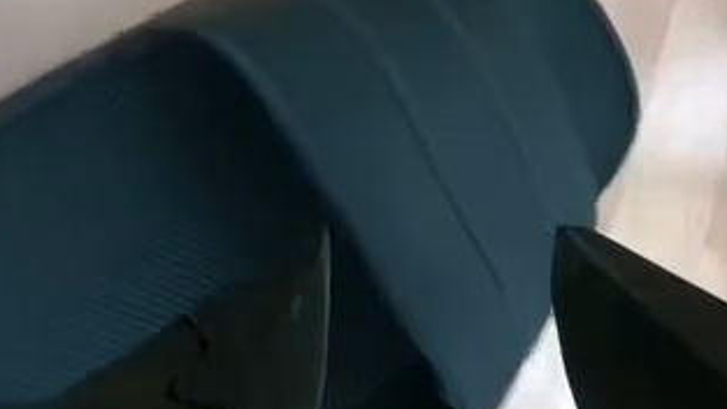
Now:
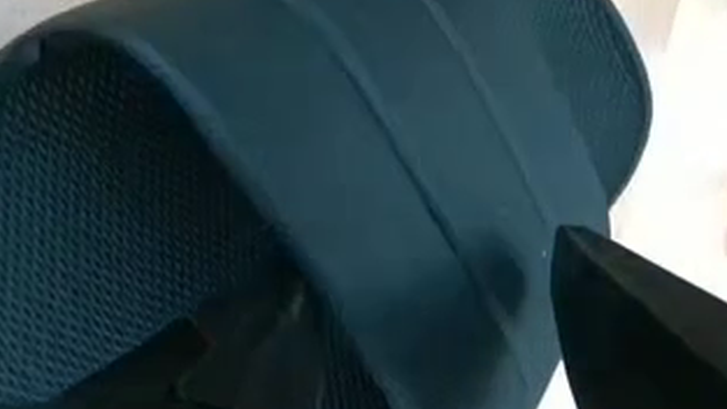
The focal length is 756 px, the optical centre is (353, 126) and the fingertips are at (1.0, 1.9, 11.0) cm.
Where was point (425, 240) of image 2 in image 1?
[443, 220]
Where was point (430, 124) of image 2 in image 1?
[449, 112]
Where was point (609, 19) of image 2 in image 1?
[605, 32]
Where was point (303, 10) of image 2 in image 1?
[350, 14]
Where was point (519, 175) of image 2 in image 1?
[521, 161]
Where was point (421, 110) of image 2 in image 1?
[443, 108]
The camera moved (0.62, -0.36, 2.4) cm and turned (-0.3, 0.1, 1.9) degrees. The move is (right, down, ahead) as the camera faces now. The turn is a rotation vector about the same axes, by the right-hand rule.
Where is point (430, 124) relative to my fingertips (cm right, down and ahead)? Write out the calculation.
Match in image 1: (449, 112)
Lens distortion: small
With the camera's turn undone = (449, 112) rotated by (0.3, -0.1, -1.9) degrees = (447, 105)
Parallax in y = 105 - 124 = -19 px
Pixels from centre = 105 - 126 = -21 px
Depth = (focal length × move down - pixels from centre × move ahead) / parallax = (756 × (-0.36) - (-21) × 2.4) / (-19) = (-272.16 - (-50.4)) / (-19) = -221.76 / (-19) = 11.7 cm
Right of the camera = (x - centre x) × depth / focal length = (430 - 353) × 11.7 / 756 = 1.2 cm
Down from the camera = (y - centre y) × depth / focal length = (124 - 126) × 11.7 / 756 = 0.0 cm
Offset = (right, down, depth) - fingertips = (1.2, 0.0, 11.7) - (1.0, 1.9, 11.0) = (0.2, -1.9, 0.7) cm
Between the fingers? maybe
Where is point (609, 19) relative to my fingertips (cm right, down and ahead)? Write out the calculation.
Match in image 1: (605, 32)
Lens distortion: small
With the camera's turn undone = (605, 32) rotated by (0.3, -0.1, -1.9) degrees = (600, 20)
Parallax in x = 600 - 609 = -9 px, too small to triangulate
Depth ≈ 16.7 cm
Right of the camera = (x - centre x) × depth / focal length = (609 - 353) × 16.7 / 756 = 5.7 cm
Down from the camera = (y - centre y) × depth / focal length = (19 - 126) × 16.7 / 756 = -2.4 cm
Offset = (right, down, depth) - fingertips = (5.7, -2.4, 16.7) - (1.0, 1.9, 11.0) = (4.7, -4.3, 5.7) cm
Between the fingers? no
